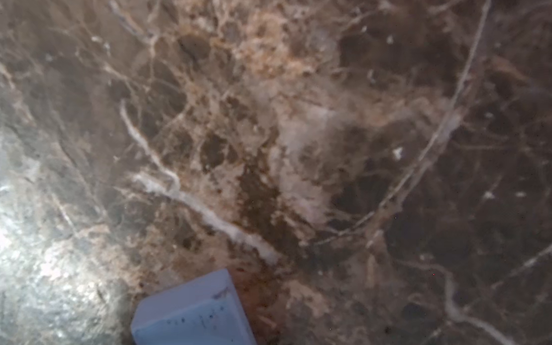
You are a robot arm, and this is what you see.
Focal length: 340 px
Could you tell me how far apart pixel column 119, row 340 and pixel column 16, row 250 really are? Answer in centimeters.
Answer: My estimate is 4.1 cm.
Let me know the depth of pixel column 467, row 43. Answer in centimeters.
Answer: Pixel column 467, row 43 sits about 10.1 cm away.
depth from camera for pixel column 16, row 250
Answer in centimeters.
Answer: 8.4 cm or so.
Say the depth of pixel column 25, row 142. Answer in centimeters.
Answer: I'd estimate 8.0 cm.
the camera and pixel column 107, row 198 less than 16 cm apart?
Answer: Yep
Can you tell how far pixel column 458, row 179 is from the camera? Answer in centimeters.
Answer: About 10.7 cm.
